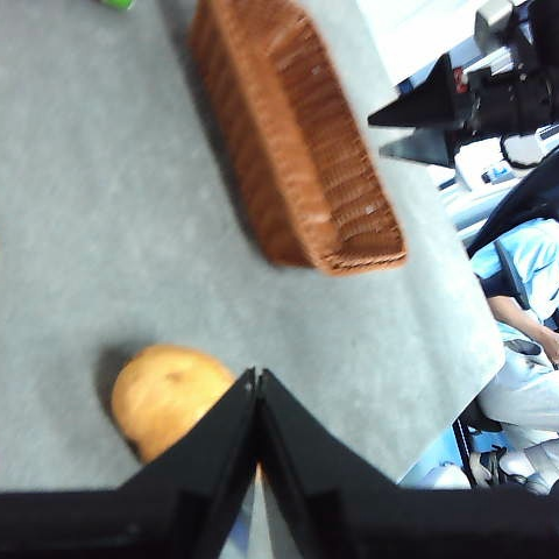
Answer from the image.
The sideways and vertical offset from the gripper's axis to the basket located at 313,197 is 60 mm to the right and 40 mm down.
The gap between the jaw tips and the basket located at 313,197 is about 439 mm.
